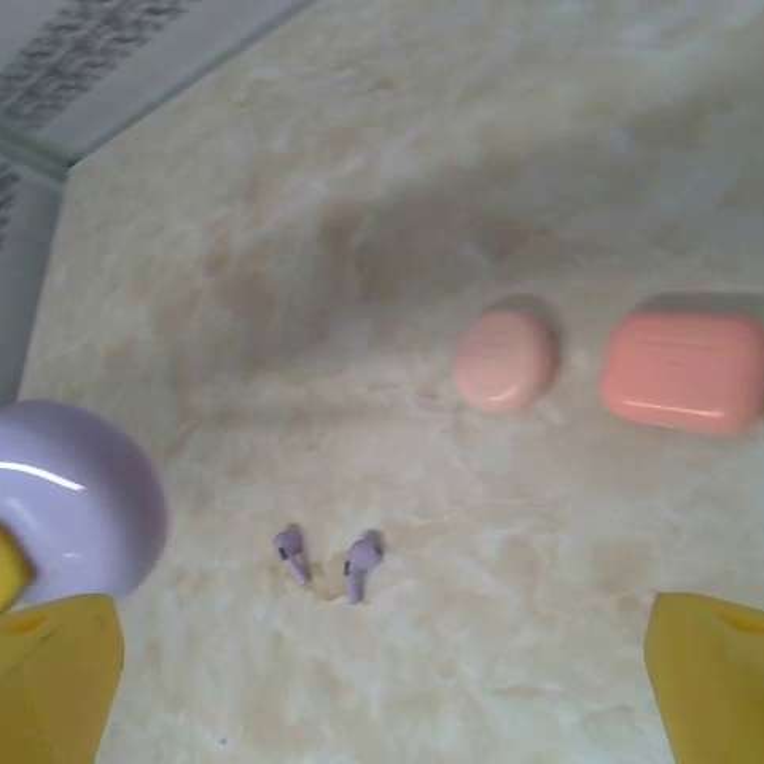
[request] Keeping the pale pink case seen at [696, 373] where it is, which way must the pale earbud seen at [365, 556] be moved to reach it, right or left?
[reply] right
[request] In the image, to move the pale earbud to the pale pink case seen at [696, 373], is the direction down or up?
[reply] up
